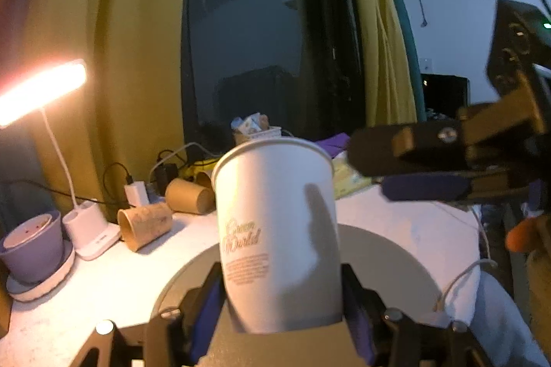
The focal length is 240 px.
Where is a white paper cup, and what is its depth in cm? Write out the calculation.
Location: (274, 187)
Opposite edges: (219, 241), (337, 229)
Span in pixels = √((337 − 219)² + (241 − 229)²) = 119 px
Physical span ≈ 5.4 cm
Depth = focal length × physical span / span in pixels = 240 × 5.4 / 119 = 10.9 cm
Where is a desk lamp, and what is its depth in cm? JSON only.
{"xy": [91, 234], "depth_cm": 34.6}
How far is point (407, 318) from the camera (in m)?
0.070
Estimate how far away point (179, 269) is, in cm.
29.6
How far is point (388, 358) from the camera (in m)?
0.062
